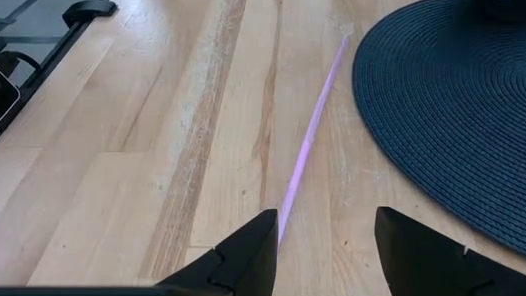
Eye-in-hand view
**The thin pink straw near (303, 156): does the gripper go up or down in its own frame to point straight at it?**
Shift down.

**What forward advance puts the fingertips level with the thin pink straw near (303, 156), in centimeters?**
Roughly 14.6 centimeters ahead of the tips.

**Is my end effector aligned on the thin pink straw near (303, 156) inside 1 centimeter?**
no

